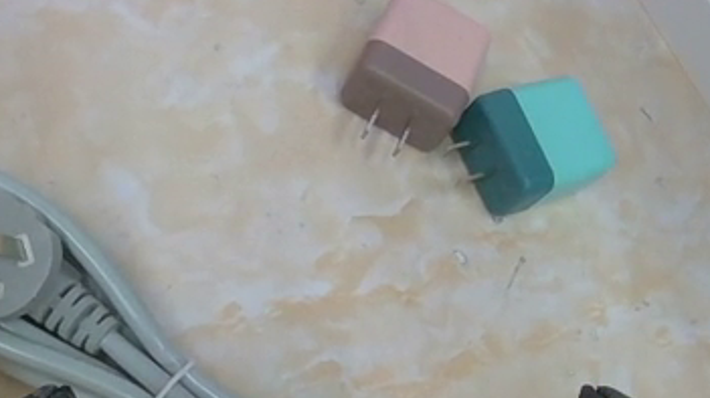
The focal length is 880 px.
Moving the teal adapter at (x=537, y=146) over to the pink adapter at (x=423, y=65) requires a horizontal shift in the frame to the left.
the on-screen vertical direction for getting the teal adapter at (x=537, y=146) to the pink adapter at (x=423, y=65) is up
